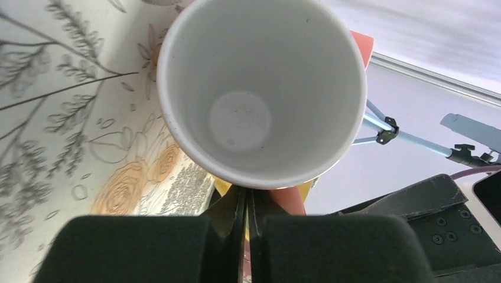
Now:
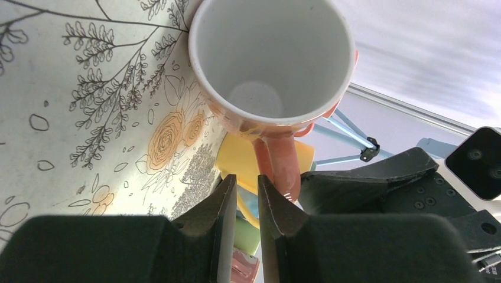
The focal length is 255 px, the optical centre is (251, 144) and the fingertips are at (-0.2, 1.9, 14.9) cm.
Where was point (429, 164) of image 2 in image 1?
[457, 198]
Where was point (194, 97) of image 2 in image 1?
[155, 135]
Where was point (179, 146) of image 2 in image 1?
[146, 189]
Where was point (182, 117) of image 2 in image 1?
[141, 163]
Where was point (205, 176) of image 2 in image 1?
[197, 189]
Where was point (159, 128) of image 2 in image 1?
[101, 194]
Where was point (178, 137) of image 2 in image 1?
[141, 182]
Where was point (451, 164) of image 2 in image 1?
[479, 191]
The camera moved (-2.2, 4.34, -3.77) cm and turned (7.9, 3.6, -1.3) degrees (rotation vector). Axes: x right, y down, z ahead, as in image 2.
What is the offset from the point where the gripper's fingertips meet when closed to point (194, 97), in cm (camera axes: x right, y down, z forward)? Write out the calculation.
Same point in image 1: (155, 135)
Lens distortion: small
Corrected for the turn = (155, 135) rotated by (-7.9, -3.6, 1.3) degrees = (136, 168)
Disparity in y = 168 − 97 = 71 px
Pixels from centre = 168 − 144 = 24 px
Depth = (focal length × move down − pixels from centre × move ahead) / disparity = (255 × 4.34 − 24 × (-3.77)) / 71 = (1106.7 − (-90.48)) / 71 = 1197.18 / 71 = 16.9 cm
Right of the camera = (x − centre x) × depth / focal length = (194 − 251) × 16.9 / 255 = -3.8 cm
Down from the camera = (y − centre y) × depth / focal length = (97 − 144) × 16.9 / 255 = -3.1 cm
From the fingertips = (right, down, depth) − fingertips = (-3.8, -3.1, 16.9) − (-0.2, 1.9, 14.9) = (-3.6, -5.0, 2.0) cm
If I closed now, would that point be between the fingertips? no
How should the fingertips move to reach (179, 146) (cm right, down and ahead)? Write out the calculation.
Same point in image 1: (146, 189)
Lens distortion: small
Corrected for the turn = (146, 189) rotated by (-7.9, -3.6, 1.3) degrees = (121, 226)
Disparity in y = 226 − 146 = 80 px
Pixels from centre = 226 − 144 = 82 px
Depth = (focal length × move down − pixels from centre × move ahead) / disparity = (255 × 4.34 − 82 × (-3.77)) / 80 = (1106.7 − (-309.14)) / 80 = 1415.84 / 80 = 17.7 cm
Right of the camera = (x − centre x) × depth / focal length = (179 − 251) × 17.7 / 255 = -5.0 cm
Down from the camera = (y − centre y) × depth / focal length = (146 − 144) × 17.7 / 255 = 0.1 cm
From the fingertips = (right, down, depth) − fingertips = (-5.0, 0.1, 17.7) − (-0.2, 1.9, 14.9) = (-4.8, -1.8, 2.8) cm
If I closed now, would that point be between the fingertips? no
